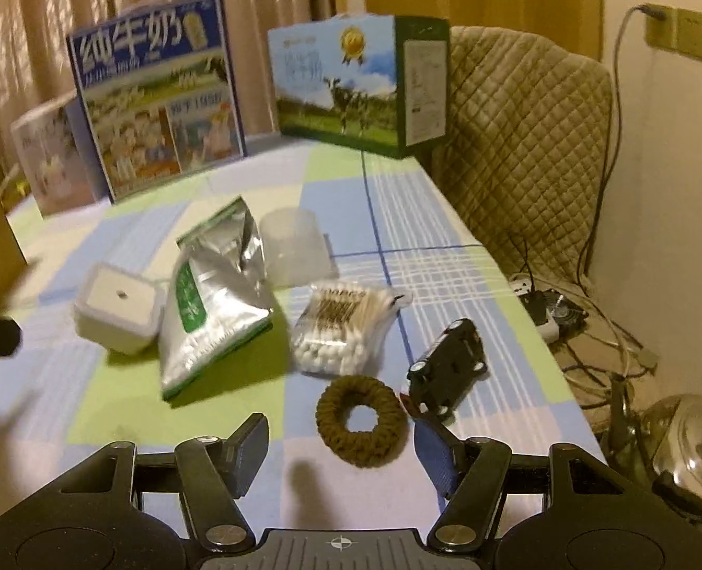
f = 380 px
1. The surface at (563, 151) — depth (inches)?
26.6 inches.
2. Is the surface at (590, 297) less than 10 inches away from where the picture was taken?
No.
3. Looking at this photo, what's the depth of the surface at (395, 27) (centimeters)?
40.7 centimeters.
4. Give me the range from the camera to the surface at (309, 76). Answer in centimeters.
54.8 centimeters.
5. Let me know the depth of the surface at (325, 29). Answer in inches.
18.7 inches.
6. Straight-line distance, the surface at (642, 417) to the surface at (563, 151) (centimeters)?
53.2 centimeters.
